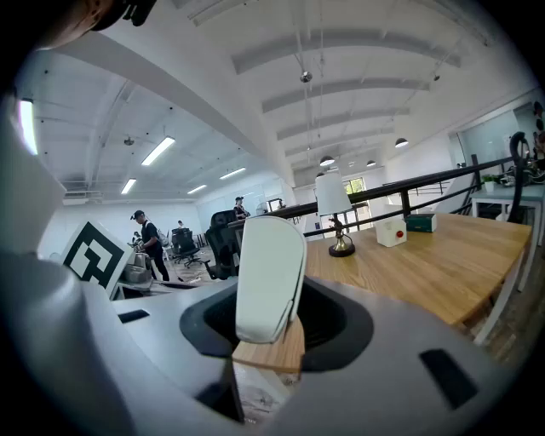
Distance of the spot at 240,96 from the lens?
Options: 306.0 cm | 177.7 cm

177.7 cm

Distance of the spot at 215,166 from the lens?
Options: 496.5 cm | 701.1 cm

496.5 cm

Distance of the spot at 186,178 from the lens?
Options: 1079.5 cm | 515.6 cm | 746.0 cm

515.6 cm

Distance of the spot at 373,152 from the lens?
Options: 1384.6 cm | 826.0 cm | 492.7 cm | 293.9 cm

492.7 cm

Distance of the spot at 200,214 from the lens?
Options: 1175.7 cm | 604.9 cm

604.9 cm

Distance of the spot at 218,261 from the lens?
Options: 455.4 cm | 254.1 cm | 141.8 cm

141.8 cm

